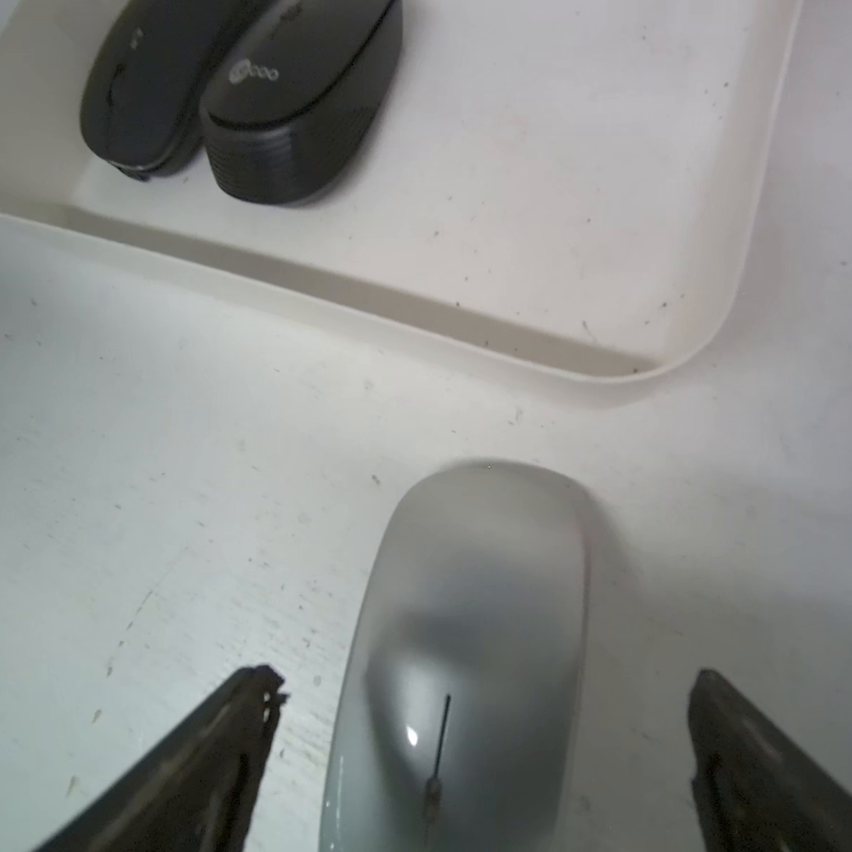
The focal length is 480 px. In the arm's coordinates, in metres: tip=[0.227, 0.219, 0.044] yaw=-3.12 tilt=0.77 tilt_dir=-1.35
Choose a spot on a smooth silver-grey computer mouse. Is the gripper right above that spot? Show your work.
Smooth silver-grey computer mouse: pixel (454, 729)
Where the gripper would land: (476, 684)
Gap right in the picture ≈ -0.005 m
Gap up in the picture ≈ -0.008 m
Picture right, in the arm's axes = (cos(yaw), sin(yaw)) = (cos(-3.12), sin(-3.12)) = (-1.000, -0.022)
Picture up, in the arm's axes = (-sin(yaw), cos(yaw)) = (0.022, -1.000)
Move = gap right · picture right + gap up · picture up = -0.005 · (-1.000, -0.022) + (-0.008) · (0.022, -1.000) = (0.005, 0.008) m
Target = tip + move = (0.227, 0.219) + (0.005, 0.008) = (0.232, 0.227) m
Distance to move = √(0.005² + 0.008²) = 0.009 m
Lined up (within 0.02 m)? 0.009 < 0.02, so yes
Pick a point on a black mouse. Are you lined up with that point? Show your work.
Black mouse: pixel (298, 86)
Where the gripper would land: (476, 684)
Gap right in the picture ≈ -0.060 m
Gap up in the picture ≈ 0.168 m
Picture right, in the arm's axes = (cos(yaw), sin(yaw)) = (cos(-3.12), sin(-3.12)) = (-1.000, -0.022)
Picture up, in the arm's axes = (-sin(yaw), cos(yaw)) = (0.022, -1.000)
Move = gap right · picture right + gap up · picture up = -0.060 · (-1.000, -0.022) + 0.168 · (0.022, -1.000) = (0.064, -0.167) m
Target = tip + move = (0.227, 0.219) + (0.064, -0.167) = (0.291, 0.052) m
Distance to move = √(0.064² + (-0.167)²) = 0.179 m
Lined up (within 0.02 m)? 0.179 ≥ 0.02, so no
